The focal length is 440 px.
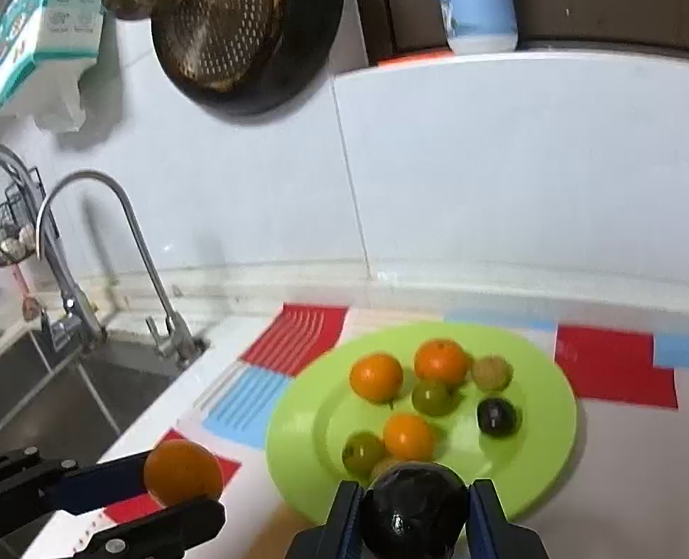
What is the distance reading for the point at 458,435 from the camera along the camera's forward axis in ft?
0.889

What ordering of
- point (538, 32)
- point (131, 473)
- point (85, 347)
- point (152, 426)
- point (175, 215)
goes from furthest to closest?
point (85, 347) → point (175, 215) → point (152, 426) → point (538, 32) → point (131, 473)

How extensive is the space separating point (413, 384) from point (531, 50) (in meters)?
0.288

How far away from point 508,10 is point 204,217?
15.49 inches

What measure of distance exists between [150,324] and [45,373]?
1.146 ft

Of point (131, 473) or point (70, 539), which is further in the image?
point (70, 539)

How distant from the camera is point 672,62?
0.223 m

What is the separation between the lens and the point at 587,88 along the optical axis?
0.869 feet

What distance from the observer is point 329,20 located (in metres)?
0.322

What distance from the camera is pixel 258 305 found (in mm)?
514

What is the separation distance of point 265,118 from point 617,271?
0.350m

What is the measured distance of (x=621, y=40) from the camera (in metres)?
0.280

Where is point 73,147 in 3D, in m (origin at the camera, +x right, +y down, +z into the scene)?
(-0.434, -0.232, 0.583)

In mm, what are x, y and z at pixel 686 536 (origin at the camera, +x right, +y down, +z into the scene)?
(187, 134, 154)

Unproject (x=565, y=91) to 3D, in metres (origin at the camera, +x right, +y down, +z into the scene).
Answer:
(0.153, -0.148, 0.275)

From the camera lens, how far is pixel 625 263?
1.002 feet

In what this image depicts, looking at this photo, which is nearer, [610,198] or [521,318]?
[610,198]

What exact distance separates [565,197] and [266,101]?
0.273 meters

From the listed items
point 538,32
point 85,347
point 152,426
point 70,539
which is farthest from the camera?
point 85,347

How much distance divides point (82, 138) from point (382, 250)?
50.4cm

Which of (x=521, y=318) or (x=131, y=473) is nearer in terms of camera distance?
(x=131, y=473)

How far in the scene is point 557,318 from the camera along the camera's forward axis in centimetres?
34.0

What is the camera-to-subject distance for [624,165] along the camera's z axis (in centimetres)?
27.5
